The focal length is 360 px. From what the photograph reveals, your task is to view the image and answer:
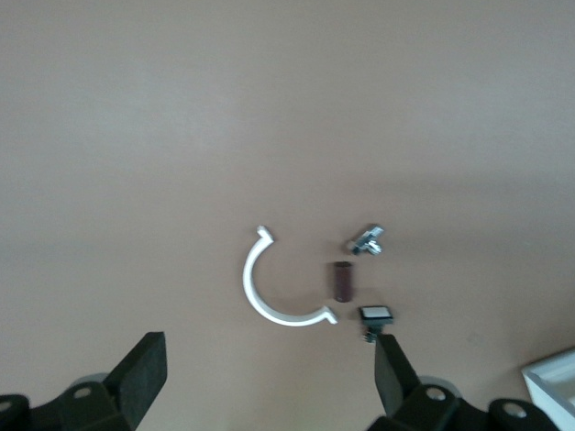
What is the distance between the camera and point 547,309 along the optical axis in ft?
1.963

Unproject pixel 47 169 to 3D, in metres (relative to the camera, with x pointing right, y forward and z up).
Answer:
(-0.379, 0.563, 0.073)

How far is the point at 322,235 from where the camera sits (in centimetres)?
57.8

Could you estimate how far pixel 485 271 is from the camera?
1.925ft

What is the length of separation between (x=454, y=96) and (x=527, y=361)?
0.480 meters

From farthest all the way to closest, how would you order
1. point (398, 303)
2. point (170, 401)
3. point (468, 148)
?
point (170, 401), point (398, 303), point (468, 148)

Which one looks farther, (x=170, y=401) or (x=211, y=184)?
(x=170, y=401)

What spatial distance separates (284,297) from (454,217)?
1.010 feet

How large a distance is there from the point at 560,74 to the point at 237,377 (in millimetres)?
715

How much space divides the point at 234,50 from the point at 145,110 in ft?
0.532

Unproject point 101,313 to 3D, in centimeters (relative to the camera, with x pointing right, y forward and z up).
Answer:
(-31.9, 60.8, -16.8)

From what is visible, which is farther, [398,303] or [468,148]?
[398,303]

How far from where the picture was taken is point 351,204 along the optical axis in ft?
1.865

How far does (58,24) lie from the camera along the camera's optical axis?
1.716 feet

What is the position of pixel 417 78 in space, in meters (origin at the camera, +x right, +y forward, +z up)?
(0.196, 0.531, 0.206)

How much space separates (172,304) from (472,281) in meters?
0.509

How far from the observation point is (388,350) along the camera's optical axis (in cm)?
13.3

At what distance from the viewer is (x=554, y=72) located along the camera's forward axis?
52.8 centimetres

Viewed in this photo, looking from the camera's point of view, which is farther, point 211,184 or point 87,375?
point 87,375

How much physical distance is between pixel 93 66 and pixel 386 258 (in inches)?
21.38

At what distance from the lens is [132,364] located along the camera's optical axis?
0.411 feet

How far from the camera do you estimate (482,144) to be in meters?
0.548

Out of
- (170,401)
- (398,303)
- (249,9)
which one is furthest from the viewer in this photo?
(170,401)
